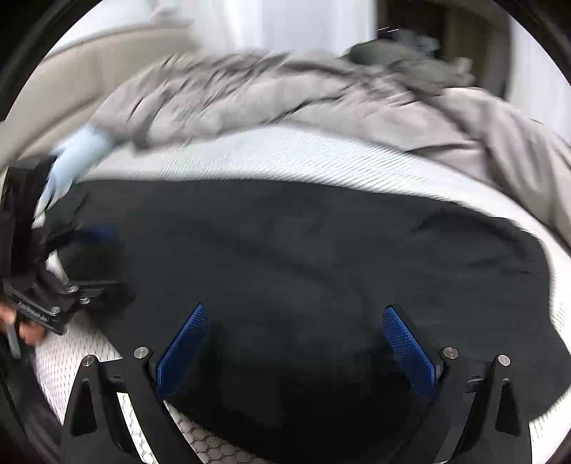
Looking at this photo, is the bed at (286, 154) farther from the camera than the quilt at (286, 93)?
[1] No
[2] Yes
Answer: 1
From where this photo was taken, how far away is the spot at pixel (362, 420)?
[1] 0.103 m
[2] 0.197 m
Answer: 1
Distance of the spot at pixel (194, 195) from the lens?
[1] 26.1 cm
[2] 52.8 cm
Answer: 1
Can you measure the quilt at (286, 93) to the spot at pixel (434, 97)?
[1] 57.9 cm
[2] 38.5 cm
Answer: 2
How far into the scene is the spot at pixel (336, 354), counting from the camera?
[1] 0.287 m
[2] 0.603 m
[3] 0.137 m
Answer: 3
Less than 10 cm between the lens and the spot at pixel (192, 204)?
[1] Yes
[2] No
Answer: 2
